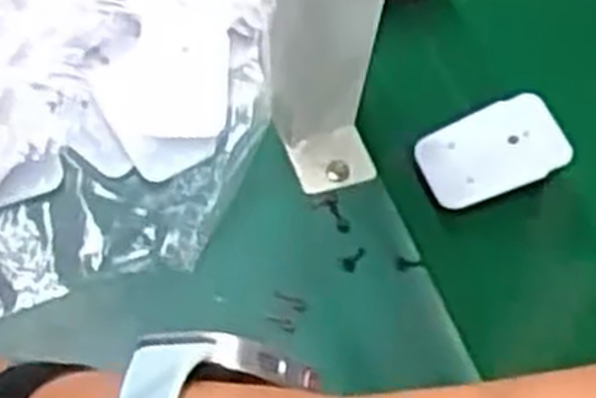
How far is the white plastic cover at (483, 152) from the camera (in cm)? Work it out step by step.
Edges: (424, 186), (558, 123)
Real span: about 7.3 cm
Span in the image = sqrt((558 - 424)^2 + (186 - 123)^2) = 148 px
Focal length: about 1030 px
Depth = focal length * real span / span in the image = 1030 * 7.3 / 148 = 50.8 cm
